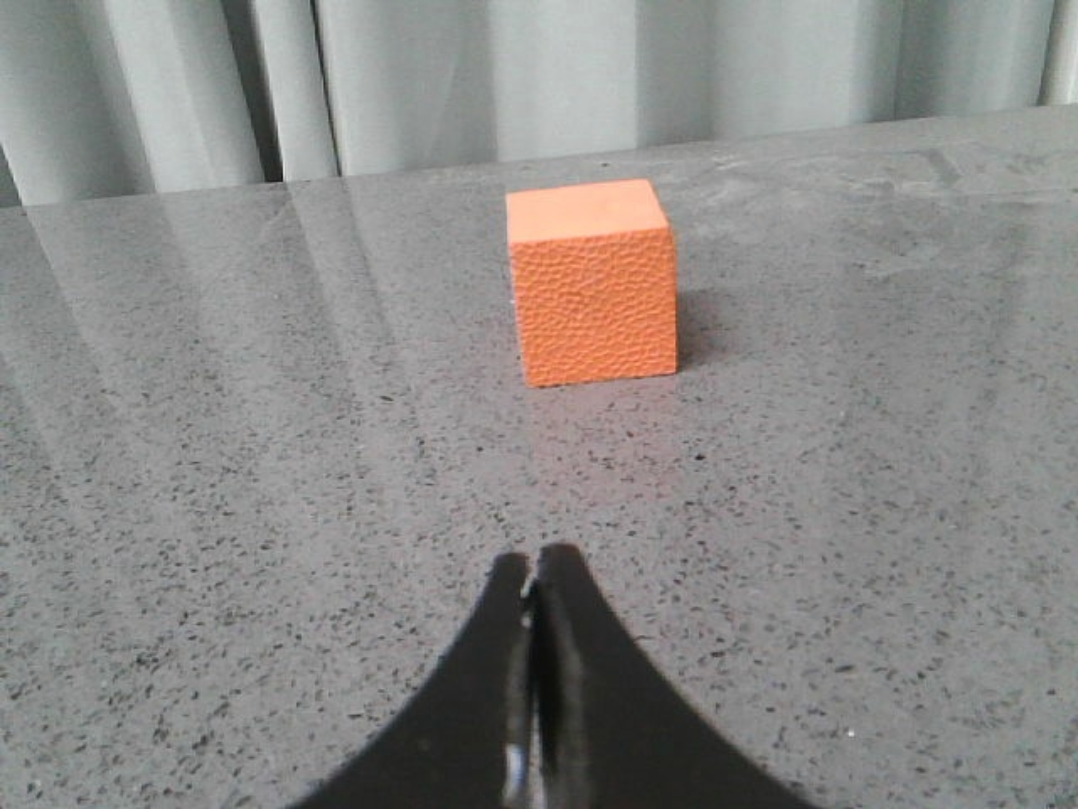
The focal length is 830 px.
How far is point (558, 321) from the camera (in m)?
0.31
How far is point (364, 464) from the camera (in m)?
0.28
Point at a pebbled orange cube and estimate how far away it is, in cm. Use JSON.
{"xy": [592, 280], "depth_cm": 29.9}
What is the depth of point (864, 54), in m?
0.60
